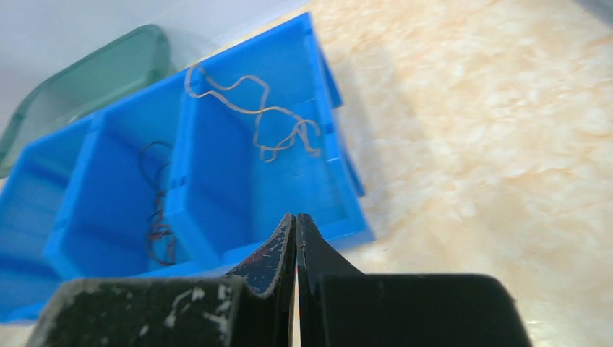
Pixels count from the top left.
Looking through the camera, the spot at pixel (112, 160) is about 39.7 centimetres away.
A straight line from the spot at pixel (439, 74) to the spot at pixel (570, 166) would be 16.8 centimetres long.
The spot at pixel (457, 215) has a depth from the camera of 28.4 centimetres.
The camera sees the spot at pixel (78, 115) at a depth of 67.6 centimetres.
Measured point to point, the spot at pixel (112, 160) and the spot at pixel (457, 215) are 40.7 centimetres apart.
Measured from the camera, the spot at pixel (457, 172) is 30.4 centimetres away.
The spot at pixel (439, 74) lies at roughly 37.0 centimetres from the camera.
As far as I can tell, the spot at pixel (570, 166) is 26.8 centimetres from the camera.
